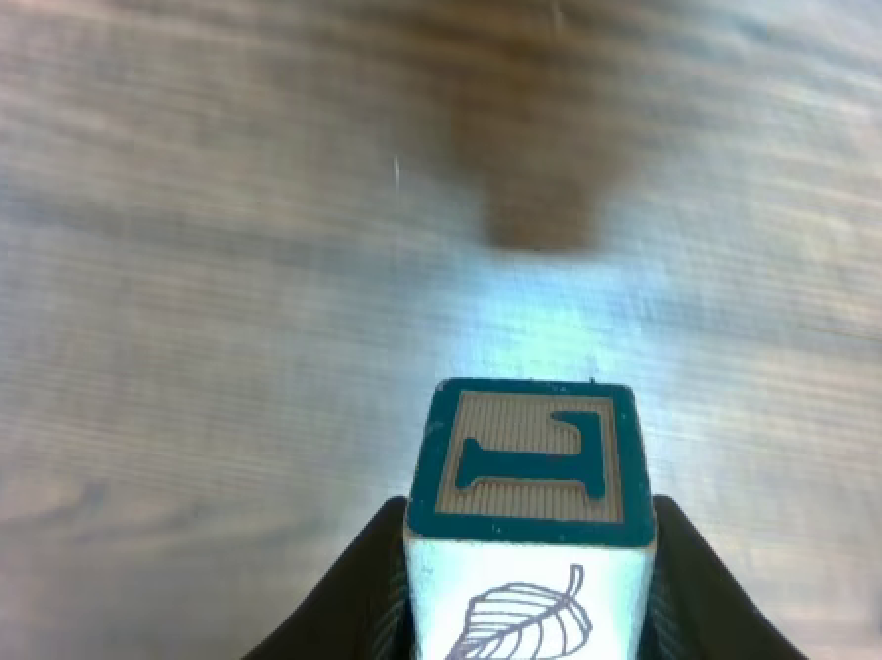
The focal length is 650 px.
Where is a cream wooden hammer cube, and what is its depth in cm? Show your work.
Position in the image: (529, 522)
Opposite edges: (406, 519), (653, 519)
Apparent span = 653 - 406 = 247 px
True span: about 2.9 cm
Depth = focal length * true span / apparent span = 650 * 2.9 / 247 = 7.6 cm
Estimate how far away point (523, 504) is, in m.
0.08
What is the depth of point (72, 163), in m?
0.13
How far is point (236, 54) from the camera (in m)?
0.12
